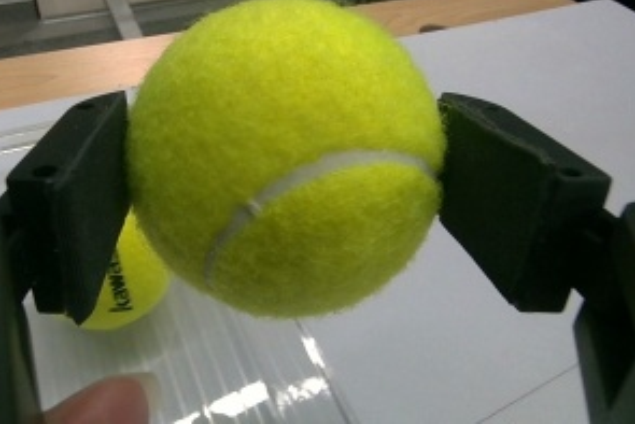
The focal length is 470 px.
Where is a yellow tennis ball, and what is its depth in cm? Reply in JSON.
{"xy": [285, 156], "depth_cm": 6.6}
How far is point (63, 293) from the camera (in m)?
0.08
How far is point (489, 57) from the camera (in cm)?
45.6
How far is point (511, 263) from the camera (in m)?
0.08
